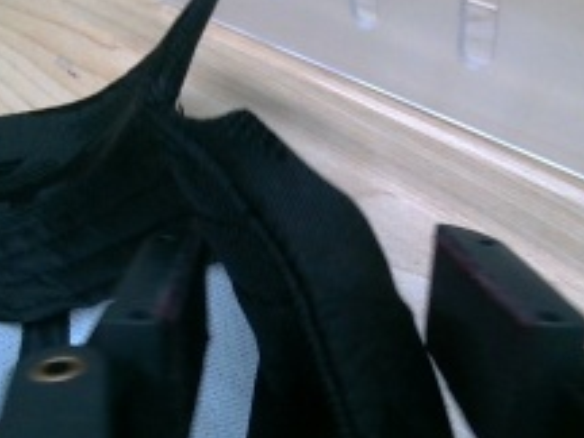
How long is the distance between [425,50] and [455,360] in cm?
11.8

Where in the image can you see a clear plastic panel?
[566,50]

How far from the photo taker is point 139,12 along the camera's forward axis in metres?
0.261

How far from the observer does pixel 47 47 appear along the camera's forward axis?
0.828 feet

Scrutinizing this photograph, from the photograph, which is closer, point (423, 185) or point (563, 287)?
point (563, 287)

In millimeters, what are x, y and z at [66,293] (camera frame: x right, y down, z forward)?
(-65, 21, 165)

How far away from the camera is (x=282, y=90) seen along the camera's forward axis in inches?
8.58

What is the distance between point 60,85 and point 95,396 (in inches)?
7.89

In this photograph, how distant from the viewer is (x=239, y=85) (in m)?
0.223

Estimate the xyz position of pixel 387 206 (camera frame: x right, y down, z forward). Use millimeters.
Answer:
(29, -3, 181)

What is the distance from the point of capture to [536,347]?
73 mm

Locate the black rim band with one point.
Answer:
(296, 279)

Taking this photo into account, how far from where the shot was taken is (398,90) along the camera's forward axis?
20.2 cm

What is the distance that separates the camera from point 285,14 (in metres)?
0.214

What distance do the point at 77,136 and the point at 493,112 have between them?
0.450ft

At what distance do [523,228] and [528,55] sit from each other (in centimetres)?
4.8

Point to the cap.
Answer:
[190, 20]

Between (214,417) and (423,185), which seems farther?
(423,185)

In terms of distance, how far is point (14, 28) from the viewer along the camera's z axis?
26.3 centimetres
